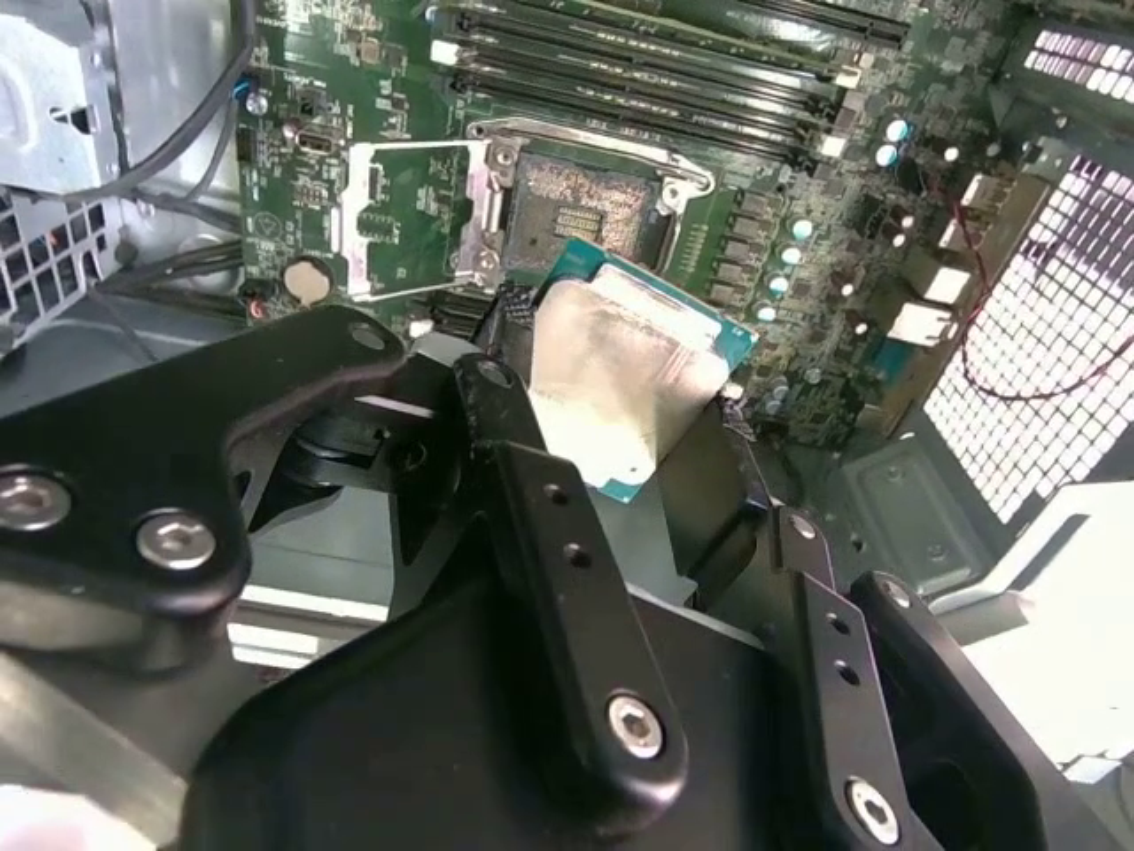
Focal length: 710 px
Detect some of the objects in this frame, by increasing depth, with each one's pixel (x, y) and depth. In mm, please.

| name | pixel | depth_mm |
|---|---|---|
| black cable | [220, 94] | 244 |
| black RAM slot | [670, 29] | 251 |
| black RAM slot | [732, 66] | 262 |
| black RAM slot | [560, 62] | 262 |
| black RAM slot | [784, 96] | 266 |
| black RAM slot | [534, 93] | 269 |
| green motherboard | [780, 163] | 283 |
| black cable | [225, 133] | 291 |
| metal CPU socket | [555, 201] | 292 |
| black cable | [209, 215] | 315 |
| black cable | [796, 481] | 340 |
| black cable | [227, 307] | 341 |

